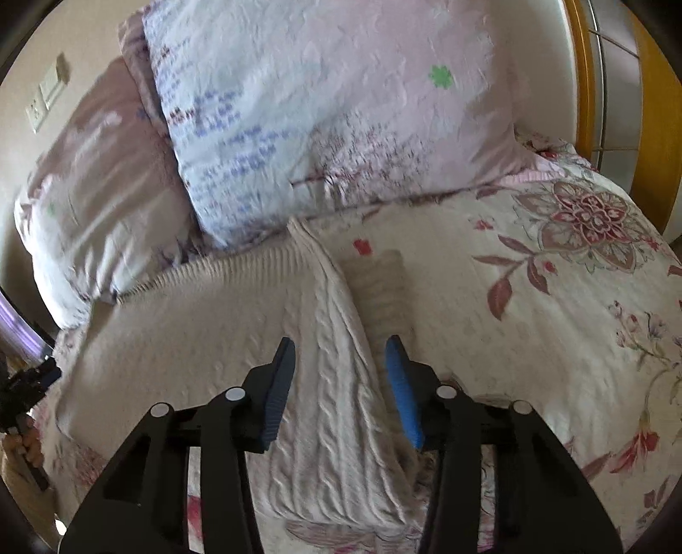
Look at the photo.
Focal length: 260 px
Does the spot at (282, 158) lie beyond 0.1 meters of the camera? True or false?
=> True
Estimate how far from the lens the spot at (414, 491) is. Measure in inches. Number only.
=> 3.9
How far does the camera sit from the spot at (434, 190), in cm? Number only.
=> 25.5
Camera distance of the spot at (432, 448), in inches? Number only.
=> 2.5
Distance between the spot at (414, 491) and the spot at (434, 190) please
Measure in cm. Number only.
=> 26.3
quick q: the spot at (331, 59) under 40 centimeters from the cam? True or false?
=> True
